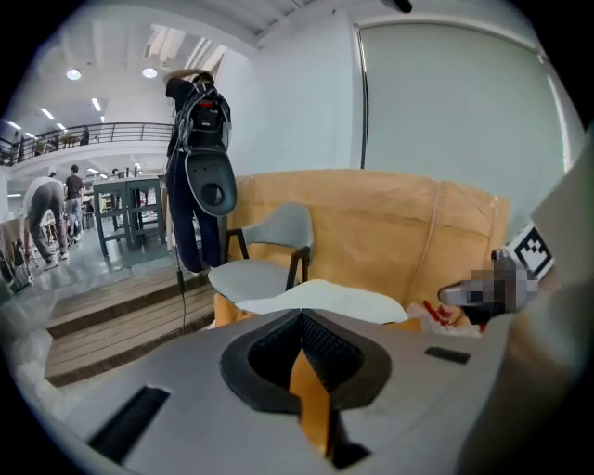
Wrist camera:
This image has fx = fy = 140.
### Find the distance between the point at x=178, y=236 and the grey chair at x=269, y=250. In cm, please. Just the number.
70.6

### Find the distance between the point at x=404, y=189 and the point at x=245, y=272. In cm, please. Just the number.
87.8

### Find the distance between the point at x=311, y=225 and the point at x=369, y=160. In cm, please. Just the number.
62.8

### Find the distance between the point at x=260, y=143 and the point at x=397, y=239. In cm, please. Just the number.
121.6

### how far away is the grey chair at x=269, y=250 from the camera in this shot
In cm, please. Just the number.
109.5

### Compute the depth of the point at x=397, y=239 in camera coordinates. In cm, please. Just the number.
59.2

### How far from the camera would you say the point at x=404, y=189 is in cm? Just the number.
53.4

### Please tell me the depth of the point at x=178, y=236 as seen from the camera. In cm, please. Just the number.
84.3

